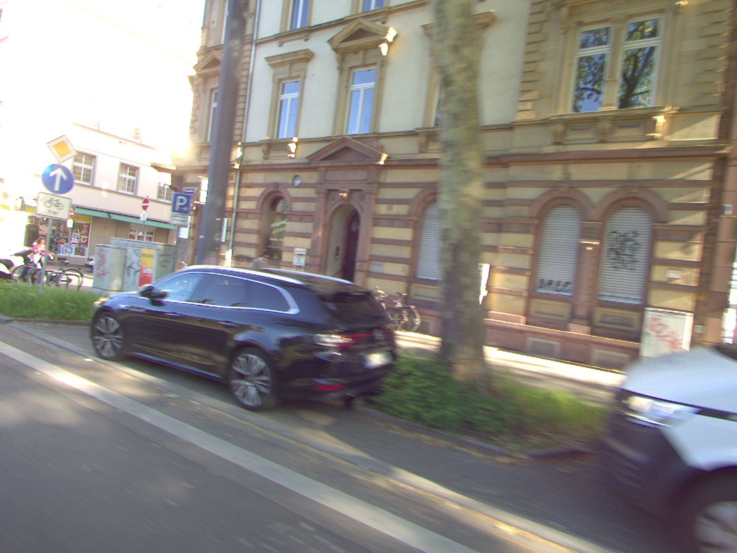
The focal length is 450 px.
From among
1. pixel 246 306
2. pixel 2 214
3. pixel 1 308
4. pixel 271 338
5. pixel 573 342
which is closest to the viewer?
pixel 271 338

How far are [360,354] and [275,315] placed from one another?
39.2 inches

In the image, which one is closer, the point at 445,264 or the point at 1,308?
the point at 445,264

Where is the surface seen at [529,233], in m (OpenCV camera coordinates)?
(4.01, -1.02, 11.26)

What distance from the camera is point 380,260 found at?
1373cm

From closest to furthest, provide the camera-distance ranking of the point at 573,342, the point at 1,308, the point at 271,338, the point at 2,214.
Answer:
the point at 271,338 < the point at 1,308 < the point at 573,342 < the point at 2,214

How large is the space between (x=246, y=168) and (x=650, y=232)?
1318cm

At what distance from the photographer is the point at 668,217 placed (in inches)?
380

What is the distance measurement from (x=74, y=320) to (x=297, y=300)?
6184mm

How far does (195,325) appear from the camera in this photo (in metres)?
5.37

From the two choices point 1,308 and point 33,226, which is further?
point 33,226

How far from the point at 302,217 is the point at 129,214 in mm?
20967

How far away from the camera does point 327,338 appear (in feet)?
15.3

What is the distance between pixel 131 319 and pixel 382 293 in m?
7.82

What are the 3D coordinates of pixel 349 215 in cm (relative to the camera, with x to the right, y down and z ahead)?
(-65, -202, 1578)

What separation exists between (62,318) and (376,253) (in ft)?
26.5

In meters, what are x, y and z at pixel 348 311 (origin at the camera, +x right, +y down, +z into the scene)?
(-0.21, 0.36, 4.95)

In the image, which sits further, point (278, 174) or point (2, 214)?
point (2, 214)

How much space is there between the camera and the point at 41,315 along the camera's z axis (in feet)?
28.1

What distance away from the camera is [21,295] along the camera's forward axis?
9.09 m

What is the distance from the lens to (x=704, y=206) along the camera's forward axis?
9307 millimetres

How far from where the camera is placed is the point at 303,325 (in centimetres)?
468

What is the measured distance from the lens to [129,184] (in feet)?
104
